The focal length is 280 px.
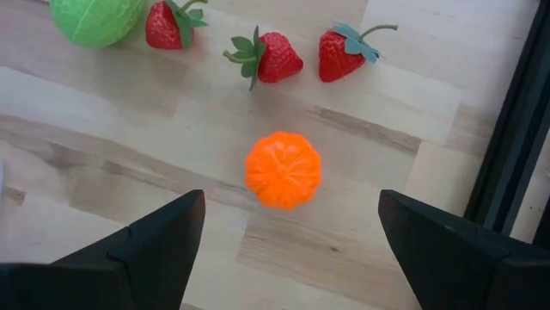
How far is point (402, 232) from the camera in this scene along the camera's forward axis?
0.304ft

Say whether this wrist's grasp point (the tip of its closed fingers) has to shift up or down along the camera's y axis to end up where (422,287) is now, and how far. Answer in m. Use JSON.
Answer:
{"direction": "down", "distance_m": 0.021}

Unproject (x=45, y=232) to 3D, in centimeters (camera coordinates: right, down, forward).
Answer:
(-18.0, 6.1, 21.9)

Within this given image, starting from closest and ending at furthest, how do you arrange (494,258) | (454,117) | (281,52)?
1. (494,258)
2. (281,52)
3. (454,117)

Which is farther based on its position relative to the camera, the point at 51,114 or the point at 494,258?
the point at 51,114

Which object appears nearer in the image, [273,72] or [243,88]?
[273,72]

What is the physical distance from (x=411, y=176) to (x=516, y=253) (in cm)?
15.7

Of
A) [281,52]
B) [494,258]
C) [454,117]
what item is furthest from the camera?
[454,117]

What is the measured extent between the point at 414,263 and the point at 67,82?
10.00 inches

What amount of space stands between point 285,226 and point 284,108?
89 mm

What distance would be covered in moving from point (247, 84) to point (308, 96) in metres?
0.05

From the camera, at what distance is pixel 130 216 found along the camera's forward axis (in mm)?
217

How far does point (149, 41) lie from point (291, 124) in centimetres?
11.5

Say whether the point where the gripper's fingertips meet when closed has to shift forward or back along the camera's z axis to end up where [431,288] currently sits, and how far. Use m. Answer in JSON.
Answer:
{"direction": "back", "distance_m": 0.030}

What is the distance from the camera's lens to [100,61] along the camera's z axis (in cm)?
21.1

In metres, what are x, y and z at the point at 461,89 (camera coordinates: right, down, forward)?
(0.139, -0.048, 0.205)

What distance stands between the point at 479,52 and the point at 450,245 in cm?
19.5

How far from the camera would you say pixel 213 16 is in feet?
0.68

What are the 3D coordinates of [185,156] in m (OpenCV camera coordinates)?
(-0.067, 0.001, 0.213)

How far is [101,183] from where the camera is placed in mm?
216

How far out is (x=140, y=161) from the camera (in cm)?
21.4

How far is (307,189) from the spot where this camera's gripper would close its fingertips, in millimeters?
68

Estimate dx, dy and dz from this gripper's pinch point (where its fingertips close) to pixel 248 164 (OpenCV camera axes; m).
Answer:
(-0.027, -0.013, 0.074)

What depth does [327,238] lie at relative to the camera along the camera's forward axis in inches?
8.40

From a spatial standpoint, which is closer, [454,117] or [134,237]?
[134,237]

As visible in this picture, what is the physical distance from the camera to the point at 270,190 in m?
0.18

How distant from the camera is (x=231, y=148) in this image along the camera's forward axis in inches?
8.33
